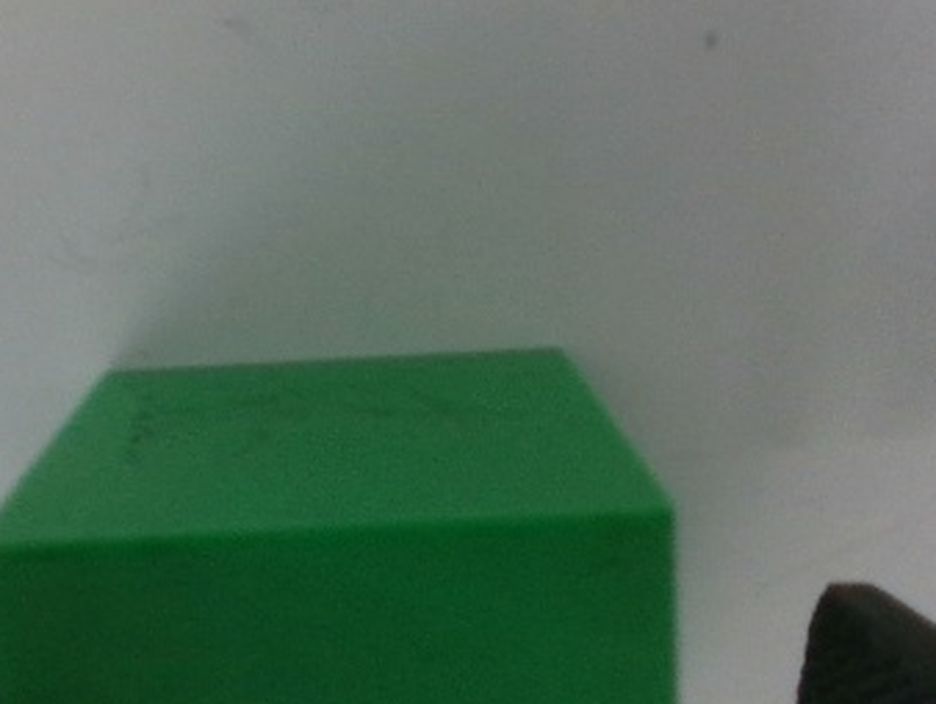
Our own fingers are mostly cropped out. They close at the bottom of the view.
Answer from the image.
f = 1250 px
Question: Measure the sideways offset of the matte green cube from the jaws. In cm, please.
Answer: 0.8 centimetres to the left

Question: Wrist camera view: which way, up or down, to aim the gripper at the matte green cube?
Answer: up

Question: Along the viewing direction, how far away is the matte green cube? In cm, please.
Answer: 9.3 centimetres

